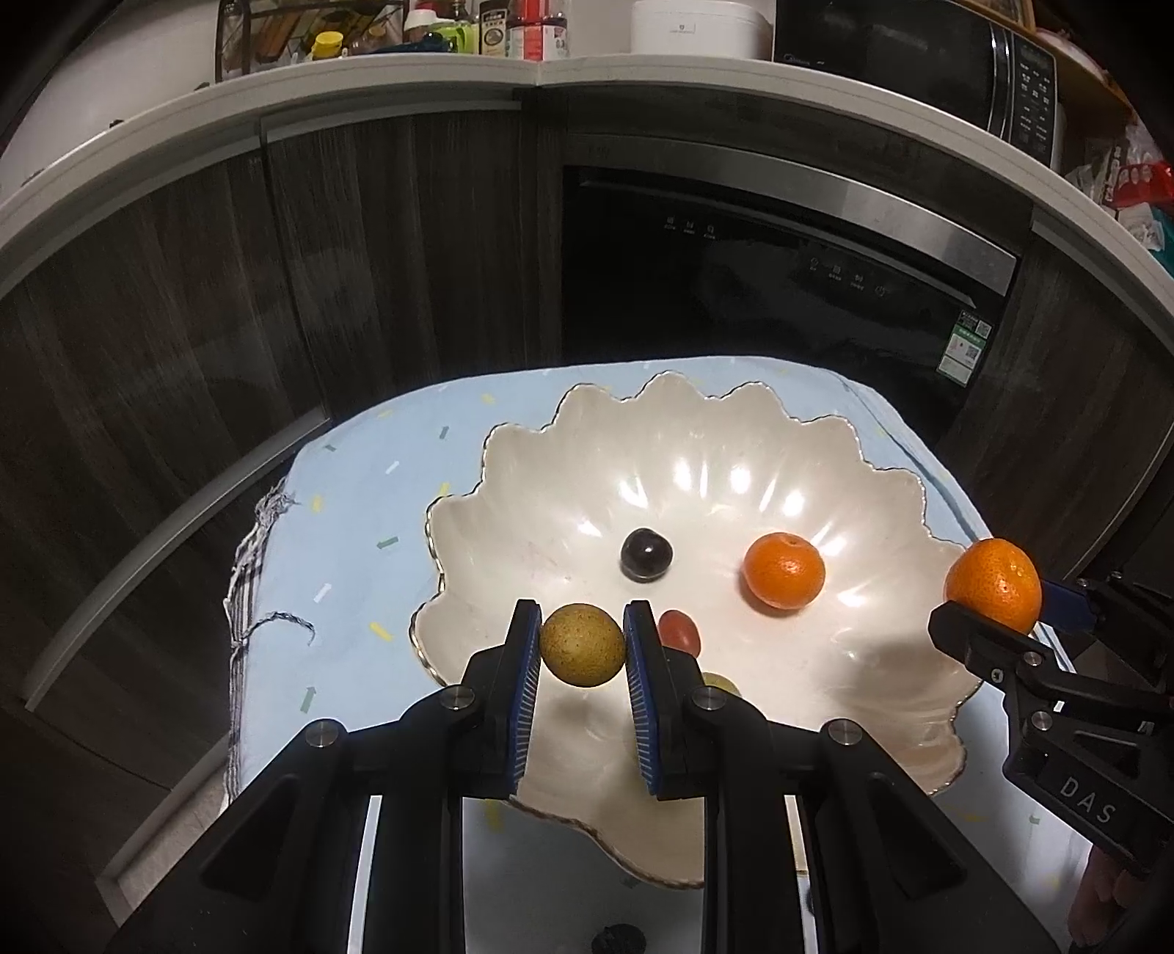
the green fruit at [580, 641] real width: 0.8 inches
the green fruit at [580, 641] vs the blueberry at [646, 555] farther: The blueberry
est. distance the white scalloped bowl at [706, 472] to the green fruit at [580, 641]: 8.1 inches
estimated width of the blueberry at [646, 555]: 1.1 inches
